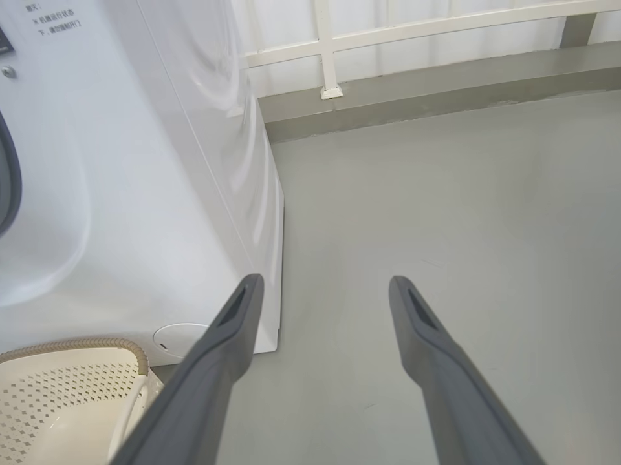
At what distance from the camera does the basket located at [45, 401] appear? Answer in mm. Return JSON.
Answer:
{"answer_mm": 453}
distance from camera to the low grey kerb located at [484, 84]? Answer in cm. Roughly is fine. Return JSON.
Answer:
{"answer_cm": 89}
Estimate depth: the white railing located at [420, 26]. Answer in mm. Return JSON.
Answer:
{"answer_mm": 891}
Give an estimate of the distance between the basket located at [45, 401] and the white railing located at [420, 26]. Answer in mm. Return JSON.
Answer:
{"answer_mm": 1186}
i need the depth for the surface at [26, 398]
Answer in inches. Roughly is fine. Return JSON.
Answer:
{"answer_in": 17}
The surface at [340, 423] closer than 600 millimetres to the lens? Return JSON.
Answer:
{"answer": true}
